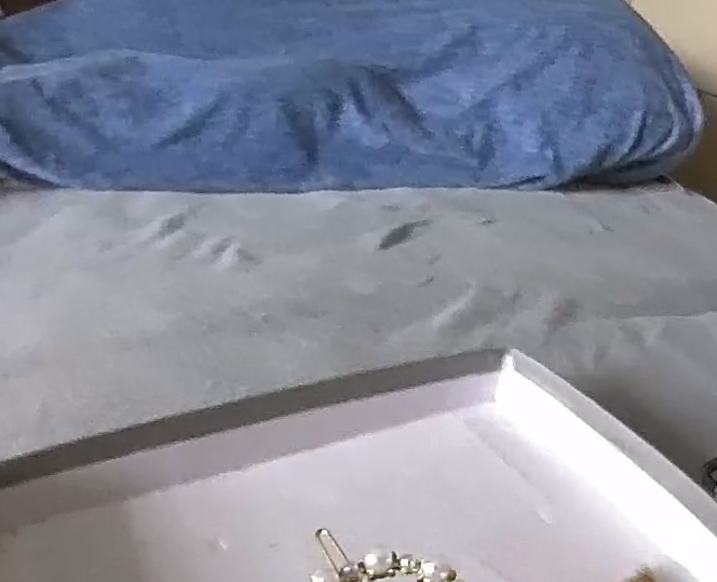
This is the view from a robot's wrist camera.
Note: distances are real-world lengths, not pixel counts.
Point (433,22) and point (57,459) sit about 0.99 m from each other.
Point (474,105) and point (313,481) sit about 0.81 m from each other.
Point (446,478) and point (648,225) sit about 0.66 m from each other.
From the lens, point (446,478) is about 0.31 m away.
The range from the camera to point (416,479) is 0.31 m.
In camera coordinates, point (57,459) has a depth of 0.26 m.
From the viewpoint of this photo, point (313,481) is 0.30 m away.
